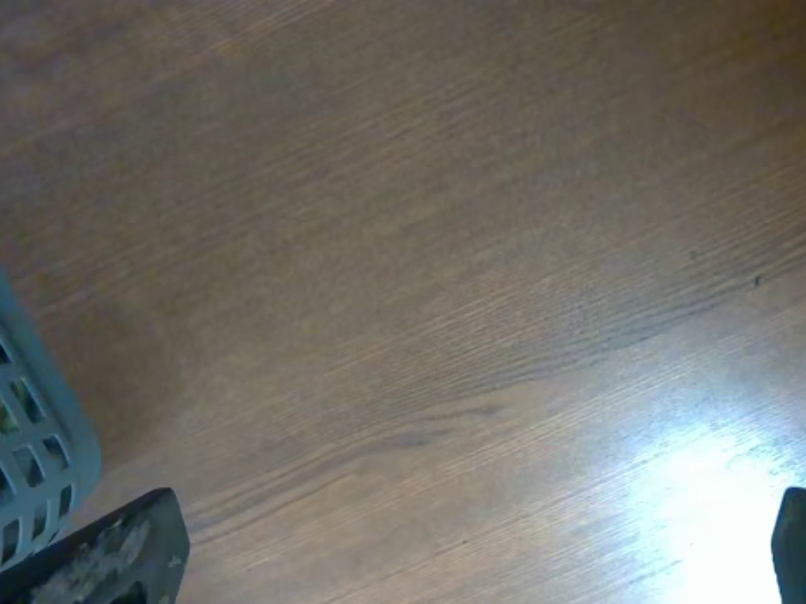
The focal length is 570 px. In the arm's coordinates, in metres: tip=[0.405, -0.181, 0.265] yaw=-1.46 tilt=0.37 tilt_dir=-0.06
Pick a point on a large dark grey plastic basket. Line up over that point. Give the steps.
Large dark grey plastic basket: pixel (44, 453)
Spot straight below the gripper: (460, 338)
Error right in the image ≈ -0.227 m
Error up in the image ≈ -0.056 m
Image right, in the arm's axes = (cos(yaw), sin(yaw)) = (cos(-1.46), sin(-1.46)) = (0.111, -0.994)
Image up, in the arm's axes = (-sin(yaw), cos(yaw)) = (0.994, 0.111)
Move = error right × image right + error up × image up = -0.227 × (0.111, -0.994) + (-0.056) × (0.994, 0.111) = (-0.081, 0.219) m
Goal = tip + move = (0.405, -0.181) + (-0.081, 0.219) = (0.324, 0.038) m
Distance to move = √((-0.081)² + 0.219²) = 0.233 m
Already lined up (within 0.02 m)? 0.233 ≥ 0.02, so no
